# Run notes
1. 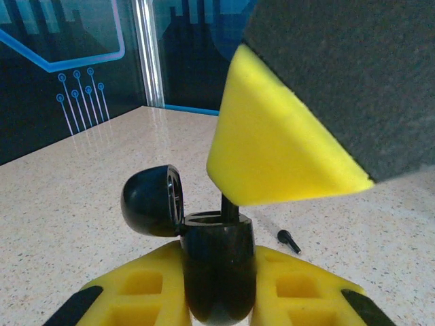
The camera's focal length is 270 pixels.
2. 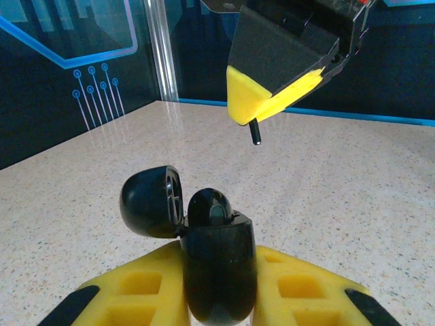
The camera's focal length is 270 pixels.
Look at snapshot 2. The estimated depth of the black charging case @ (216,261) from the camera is 0.061 metres.
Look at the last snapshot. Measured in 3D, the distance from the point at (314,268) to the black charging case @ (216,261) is 0.027 metres.
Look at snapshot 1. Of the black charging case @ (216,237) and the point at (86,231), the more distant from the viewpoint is the point at (86,231).
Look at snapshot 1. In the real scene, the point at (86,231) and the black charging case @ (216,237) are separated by 0.314 metres, point to point.
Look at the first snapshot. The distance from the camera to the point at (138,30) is 0.703 metres.
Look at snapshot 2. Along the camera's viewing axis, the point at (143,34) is 0.707 metres out.
